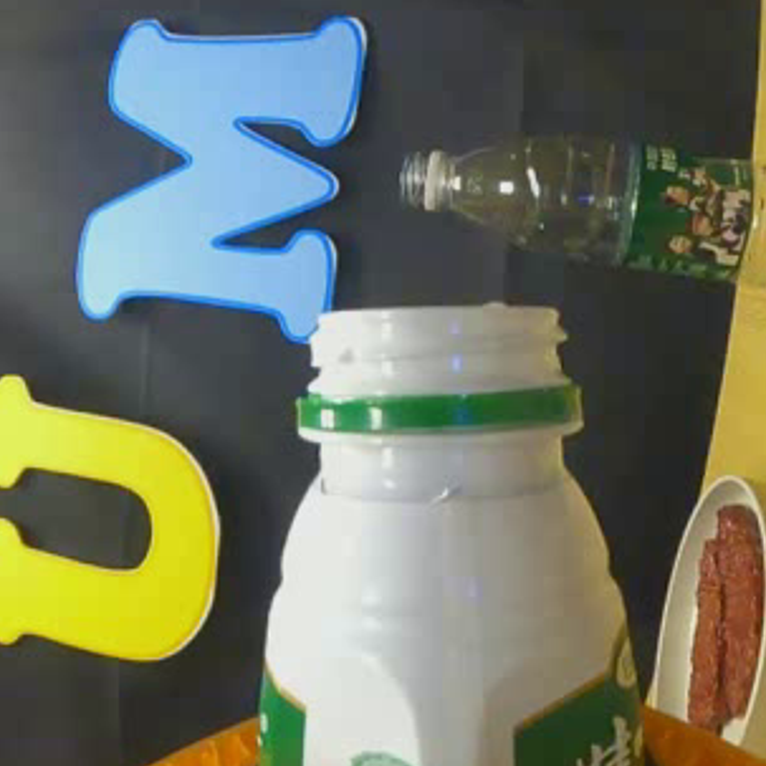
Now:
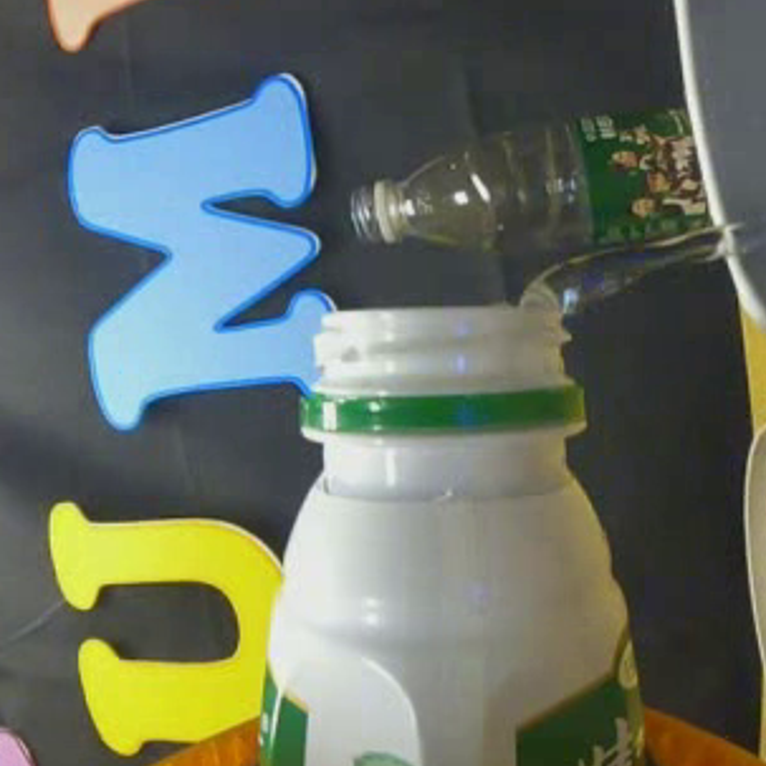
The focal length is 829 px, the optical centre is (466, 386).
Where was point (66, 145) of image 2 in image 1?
[120, 30]
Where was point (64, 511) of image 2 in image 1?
[10, 385]
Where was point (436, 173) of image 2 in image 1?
[491, 157]
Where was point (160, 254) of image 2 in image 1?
[180, 157]
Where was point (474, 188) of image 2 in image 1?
[525, 182]
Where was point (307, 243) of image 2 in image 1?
[325, 184]
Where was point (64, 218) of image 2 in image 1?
[96, 100]
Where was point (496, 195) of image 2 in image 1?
[545, 195]
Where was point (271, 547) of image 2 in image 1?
[210, 477]
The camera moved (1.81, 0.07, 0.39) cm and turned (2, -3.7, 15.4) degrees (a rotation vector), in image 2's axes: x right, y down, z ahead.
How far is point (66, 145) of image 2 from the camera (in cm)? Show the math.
Same point in image 1: (120, 30)
Lens distortion: too large to triangulate
Depth ≈ 82.2 cm
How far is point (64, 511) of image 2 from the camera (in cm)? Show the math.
Same point in image 1: (10, 385)
Lens distortion: too large to triangulate
Depth ≈ 84.5 cm
